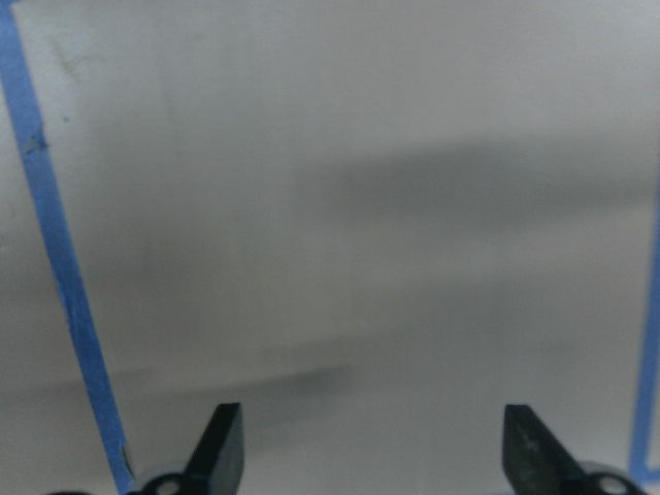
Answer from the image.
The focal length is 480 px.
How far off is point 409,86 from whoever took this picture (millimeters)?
194 mm.
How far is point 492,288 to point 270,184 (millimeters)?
112 mm.
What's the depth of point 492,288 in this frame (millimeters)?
222 mm.
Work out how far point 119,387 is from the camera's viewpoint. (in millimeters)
217 mm.
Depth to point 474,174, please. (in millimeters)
206 mm.
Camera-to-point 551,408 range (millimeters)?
245 mm.
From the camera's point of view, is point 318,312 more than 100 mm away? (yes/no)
Yes.
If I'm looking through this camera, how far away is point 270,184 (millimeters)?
200 mm.
